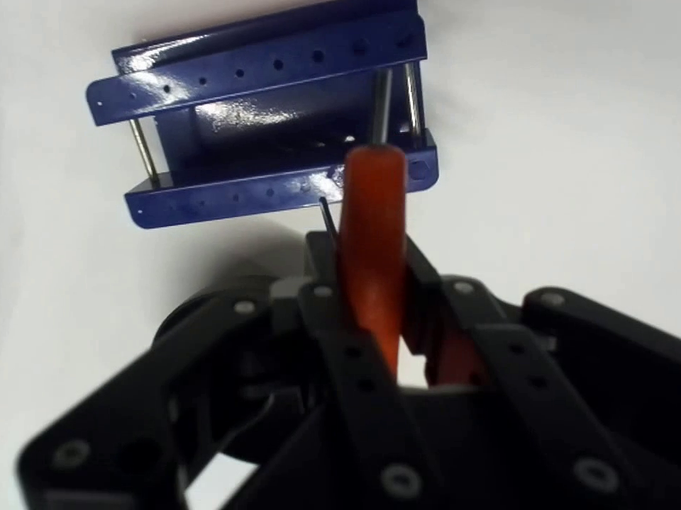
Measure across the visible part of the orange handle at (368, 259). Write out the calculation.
Physical size ≈ 1.8 cm
Edge pixels: (338, 259), (404, 260)
Apparent size = √((404 - 338)² + (260 - 259)²) = 66 px
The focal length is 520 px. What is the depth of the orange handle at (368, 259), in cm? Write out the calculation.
Depth = focal length · physical size / apparent size = 520 · 1.8 / 66 = 14.2 cm
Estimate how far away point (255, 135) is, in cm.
31.0
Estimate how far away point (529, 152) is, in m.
0.312
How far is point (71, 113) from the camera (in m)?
0.351
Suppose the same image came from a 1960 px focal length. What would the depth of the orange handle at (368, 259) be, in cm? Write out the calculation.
Depth = focal length · physical size / apparent size = 1960 · 1.8 / 66 = 53.5 cm
